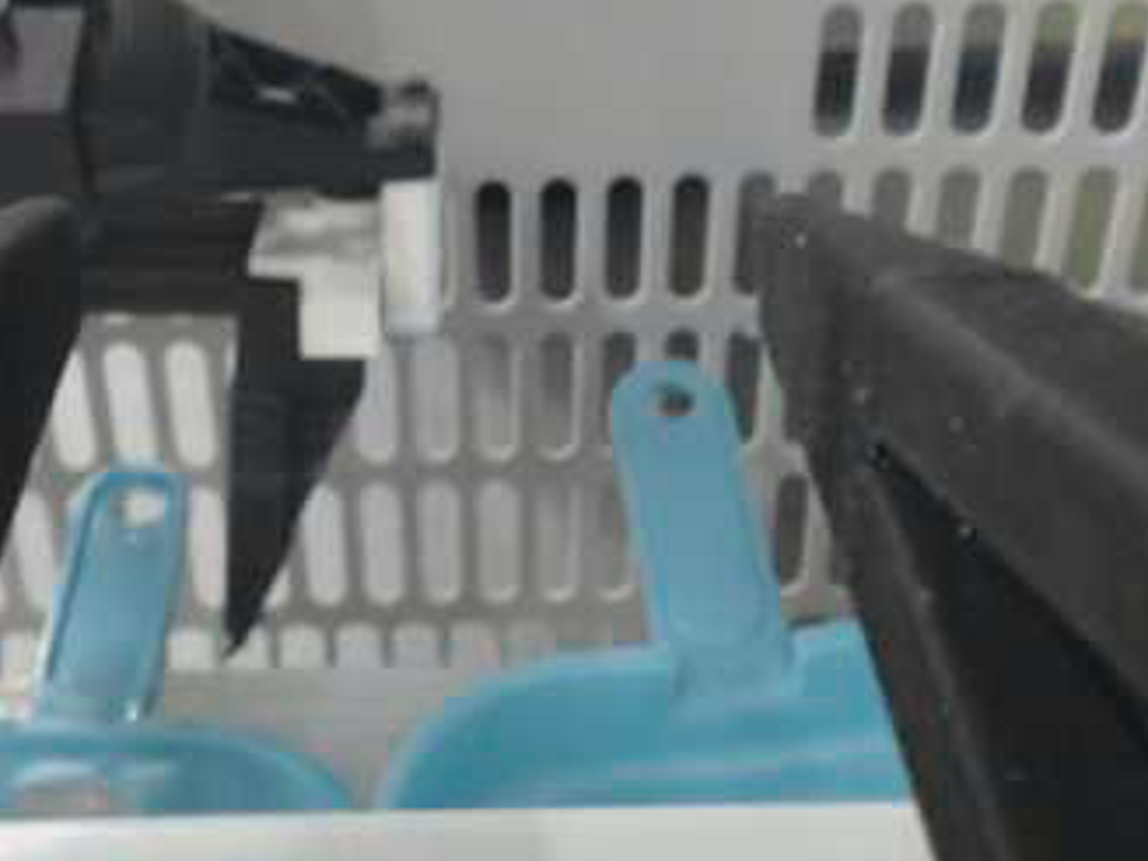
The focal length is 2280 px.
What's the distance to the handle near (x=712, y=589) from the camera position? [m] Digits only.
0.392
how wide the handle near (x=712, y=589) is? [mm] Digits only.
21
